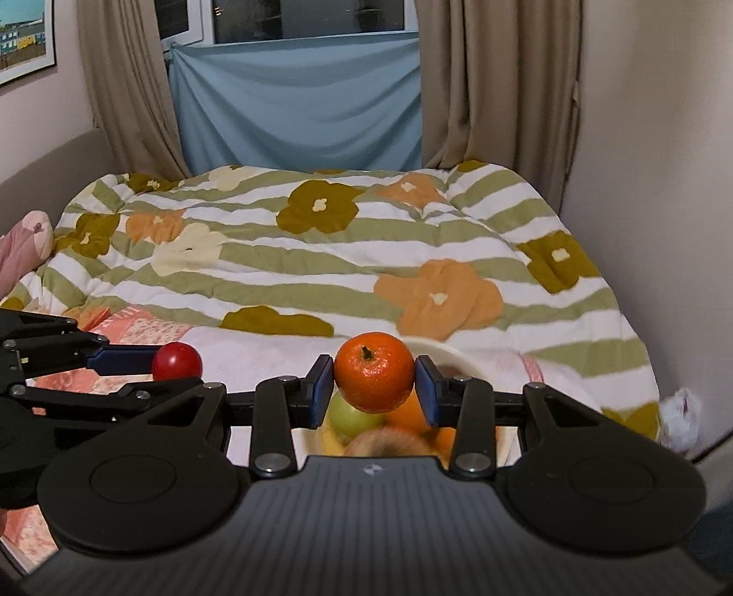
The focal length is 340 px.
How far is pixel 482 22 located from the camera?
0.855 meters

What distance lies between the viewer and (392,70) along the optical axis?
121.9 cm

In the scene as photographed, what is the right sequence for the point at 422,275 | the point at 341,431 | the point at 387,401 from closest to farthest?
the point at 387,401, the point at 341,431, the point at 422,275

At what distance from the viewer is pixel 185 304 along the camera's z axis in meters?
0.752

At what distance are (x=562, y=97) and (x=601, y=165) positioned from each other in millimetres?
314

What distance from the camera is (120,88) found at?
1048mm

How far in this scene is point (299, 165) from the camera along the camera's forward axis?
148.6 cm

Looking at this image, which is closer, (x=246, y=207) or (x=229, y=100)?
(x=246, y=207)

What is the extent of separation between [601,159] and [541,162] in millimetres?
324

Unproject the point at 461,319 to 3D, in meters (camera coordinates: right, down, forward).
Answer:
(0.183, 0.077, 0.679)

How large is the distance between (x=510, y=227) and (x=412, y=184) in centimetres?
36.4

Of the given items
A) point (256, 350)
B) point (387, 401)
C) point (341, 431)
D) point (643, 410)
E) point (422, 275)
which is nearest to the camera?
point (387, 401)

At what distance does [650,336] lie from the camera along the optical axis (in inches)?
28.65

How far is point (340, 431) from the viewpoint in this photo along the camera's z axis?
0.933ft

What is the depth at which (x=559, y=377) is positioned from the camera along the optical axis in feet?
1.135

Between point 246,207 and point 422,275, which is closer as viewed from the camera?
point 422,275

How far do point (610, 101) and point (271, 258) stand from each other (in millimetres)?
1194

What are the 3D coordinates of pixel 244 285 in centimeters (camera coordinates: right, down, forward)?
(-30.6, 0.8, 79.1)

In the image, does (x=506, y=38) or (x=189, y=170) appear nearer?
(x=506, y=38)

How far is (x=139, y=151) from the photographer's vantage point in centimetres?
127.2

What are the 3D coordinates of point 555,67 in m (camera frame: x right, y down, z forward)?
(0.703, -0.821, 0.973)

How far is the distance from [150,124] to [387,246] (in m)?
1.242

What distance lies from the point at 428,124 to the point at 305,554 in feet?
4.386
